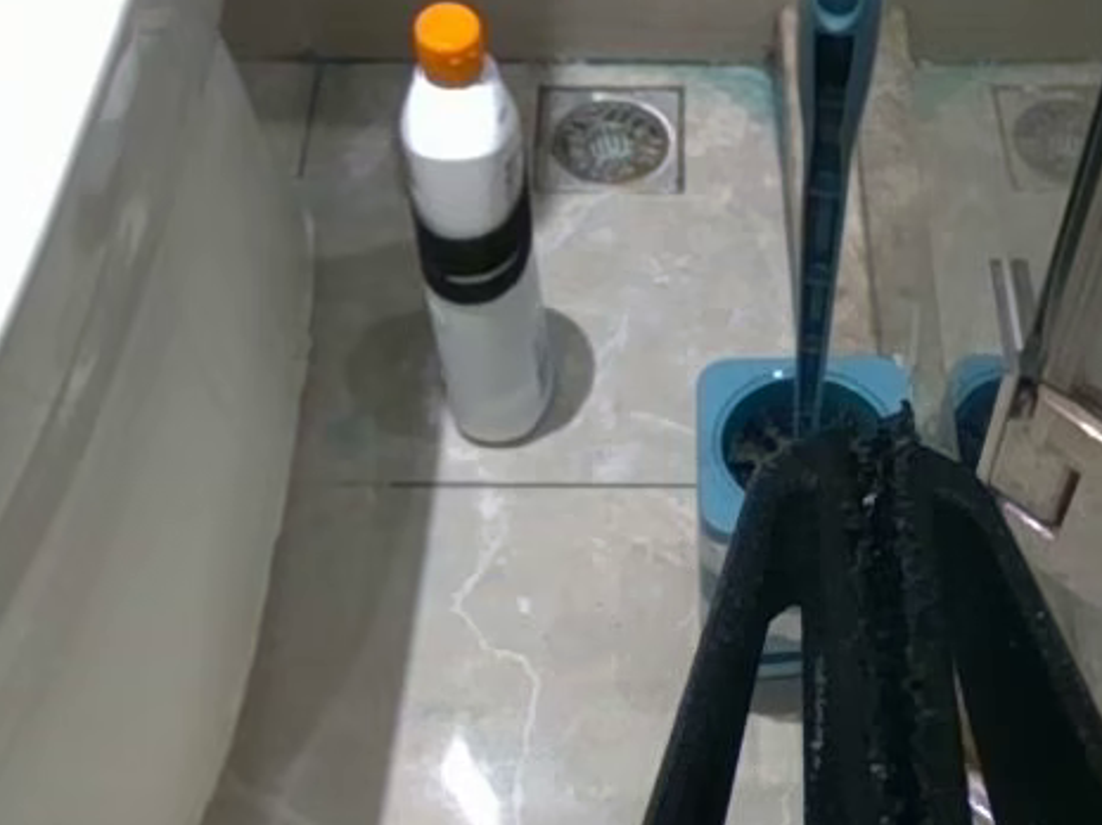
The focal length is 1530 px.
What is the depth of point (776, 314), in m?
0.879
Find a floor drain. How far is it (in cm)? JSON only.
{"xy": [605, 131], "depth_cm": 93.9}
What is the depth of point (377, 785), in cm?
74.1
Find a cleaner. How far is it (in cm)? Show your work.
Position in the image: (458, 112)
Edge pixels: (414, 232), (529, 214)
Size in the image = sqrt((529 - 414)^2 + (232 - 214)^2) = 116 px
Actual size: about 5.4 cm
Distance from the camera = focal length * actual size / size in the image = 1530 * 5.4 / 116 = 71.2 cm
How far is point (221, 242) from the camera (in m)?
0.725
